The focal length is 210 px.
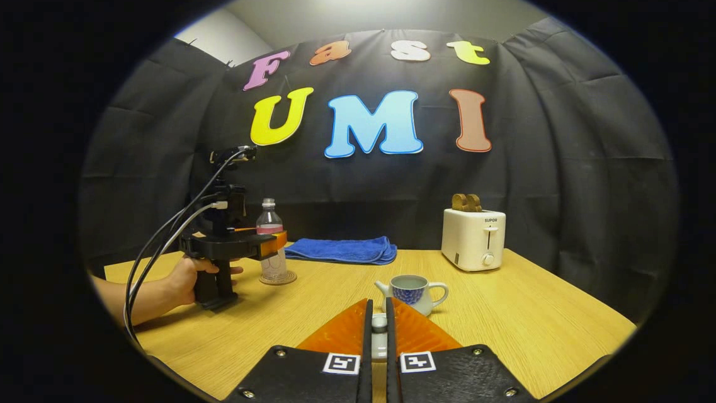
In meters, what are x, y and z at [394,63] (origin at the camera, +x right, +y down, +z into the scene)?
(0.147, -0.734, 0.711)

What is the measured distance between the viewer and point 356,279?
44.4cm

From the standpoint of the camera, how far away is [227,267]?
0.938 feet

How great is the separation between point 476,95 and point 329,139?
2.173 ft

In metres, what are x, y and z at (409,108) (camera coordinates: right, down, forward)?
(0.188, -0.413, 0.686)

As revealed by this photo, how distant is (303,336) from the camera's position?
217mm

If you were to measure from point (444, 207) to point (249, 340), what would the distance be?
715 mm

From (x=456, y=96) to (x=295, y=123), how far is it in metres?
0.686

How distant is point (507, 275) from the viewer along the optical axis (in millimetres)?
366

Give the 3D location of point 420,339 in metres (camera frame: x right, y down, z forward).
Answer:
(0.030, 0.078, 0.074)

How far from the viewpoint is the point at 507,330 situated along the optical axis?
0.169 metres

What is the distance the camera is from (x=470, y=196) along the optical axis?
51.3 centimetres

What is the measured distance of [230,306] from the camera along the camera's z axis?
0.272m

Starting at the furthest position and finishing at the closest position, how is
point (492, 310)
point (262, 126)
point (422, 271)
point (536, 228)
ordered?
point (262, 126) → point (536, 228) → point (422, 271) → point (492, 310)

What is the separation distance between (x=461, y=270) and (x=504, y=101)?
0.830 meters

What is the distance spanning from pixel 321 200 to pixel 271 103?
0.615 metres

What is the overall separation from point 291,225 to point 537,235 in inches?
38.95

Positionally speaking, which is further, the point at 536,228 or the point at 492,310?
the point at 536,228

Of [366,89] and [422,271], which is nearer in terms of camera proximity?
[422,271]

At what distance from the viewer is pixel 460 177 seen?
671mm

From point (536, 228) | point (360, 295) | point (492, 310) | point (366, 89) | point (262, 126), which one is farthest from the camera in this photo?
point (262, 126)

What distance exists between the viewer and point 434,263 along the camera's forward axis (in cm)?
53.7

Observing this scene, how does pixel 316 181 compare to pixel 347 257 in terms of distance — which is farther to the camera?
pixel 316 181
